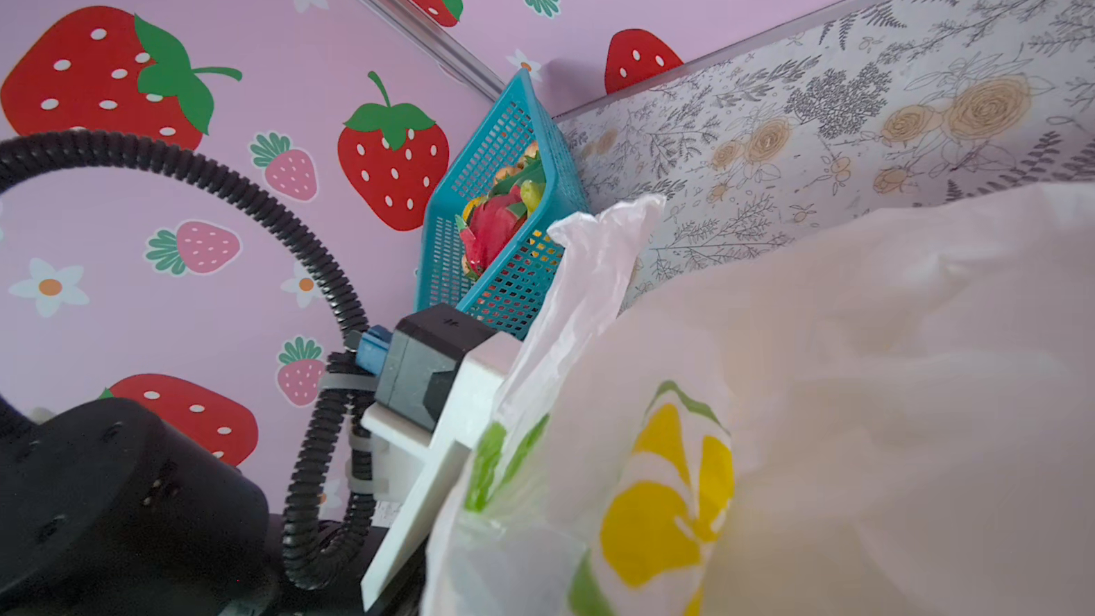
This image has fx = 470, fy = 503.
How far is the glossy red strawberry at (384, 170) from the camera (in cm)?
72.6
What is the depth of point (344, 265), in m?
0.723
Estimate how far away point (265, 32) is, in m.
0.645
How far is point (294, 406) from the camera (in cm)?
70.0
